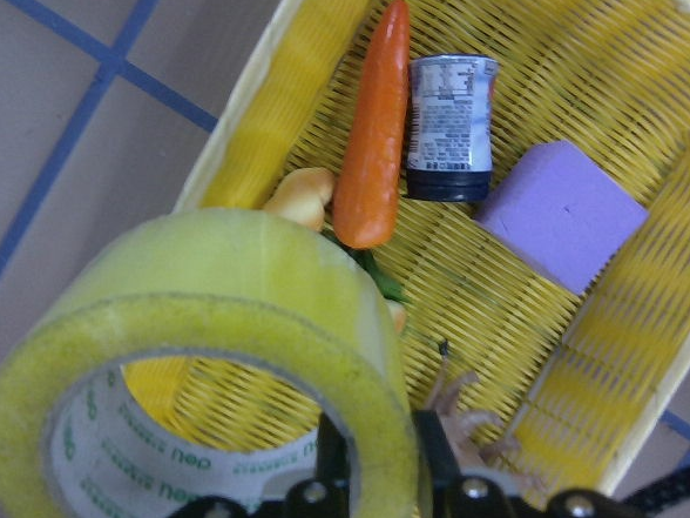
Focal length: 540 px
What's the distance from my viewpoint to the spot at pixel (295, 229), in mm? Looks like 154 millimeters.
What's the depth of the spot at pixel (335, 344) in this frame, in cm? About 12.5 centimeters from the camera.
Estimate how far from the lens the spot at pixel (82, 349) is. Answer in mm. About 122 millimeters from the camera.
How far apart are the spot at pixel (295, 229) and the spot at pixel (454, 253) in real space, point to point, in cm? Estimated: 21.4 centimeters.
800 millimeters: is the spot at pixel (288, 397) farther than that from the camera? No
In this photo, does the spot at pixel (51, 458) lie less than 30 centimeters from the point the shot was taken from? Yes
